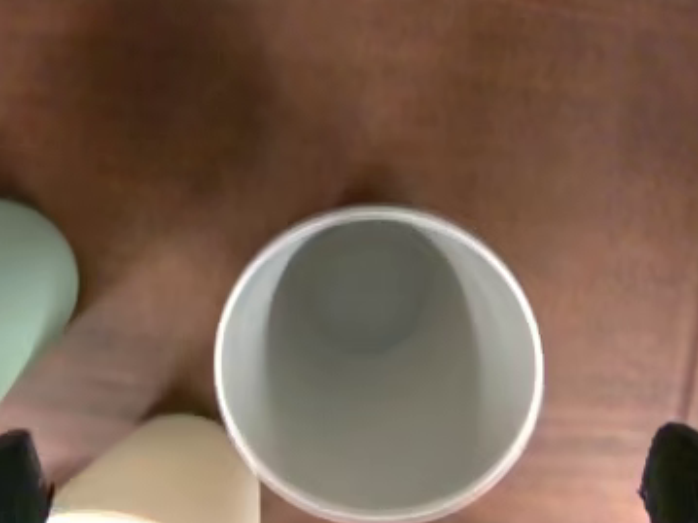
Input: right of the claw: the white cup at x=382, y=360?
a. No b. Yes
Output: b
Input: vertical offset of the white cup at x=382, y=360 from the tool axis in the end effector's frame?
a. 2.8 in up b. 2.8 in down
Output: b
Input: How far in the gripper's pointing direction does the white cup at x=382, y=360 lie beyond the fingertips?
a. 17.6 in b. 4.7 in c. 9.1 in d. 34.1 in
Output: b
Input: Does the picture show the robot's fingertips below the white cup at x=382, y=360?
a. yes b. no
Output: a
